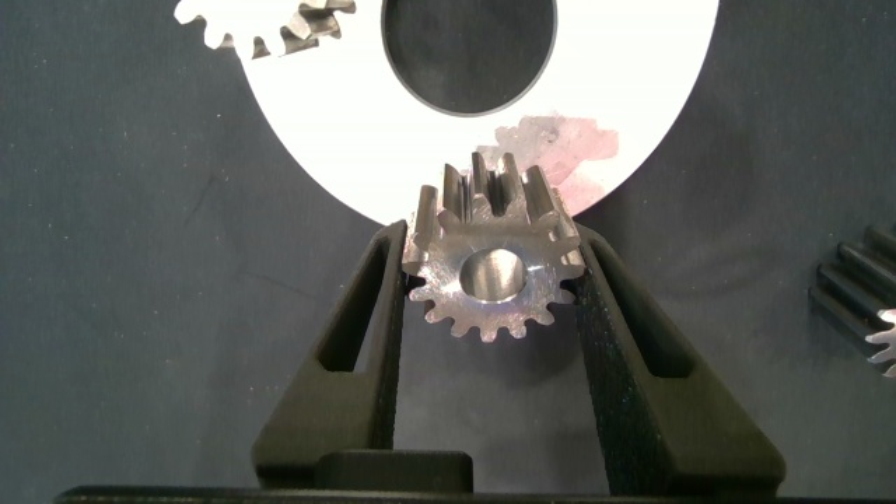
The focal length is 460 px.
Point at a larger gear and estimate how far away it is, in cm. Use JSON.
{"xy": [868, 301], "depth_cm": 15.2}
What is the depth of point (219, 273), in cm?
18.0
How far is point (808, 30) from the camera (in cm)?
13.4
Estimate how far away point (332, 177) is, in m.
0.153
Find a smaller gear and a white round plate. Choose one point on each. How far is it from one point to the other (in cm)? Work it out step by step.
Smaller gear: pixel (490, 273), depth ≈ 11.0 cm
White round plate: pixel (322, 126), depth ≈ 14.6 cm
Difference across the image ≈ 6.8 cm
Depth difference = 14.6 − 11.0 = 3.6 cm
Straight-line distance = √(difference across the image² + depth difference²) = √(6.8² + 3.6²) = 7.7 cm
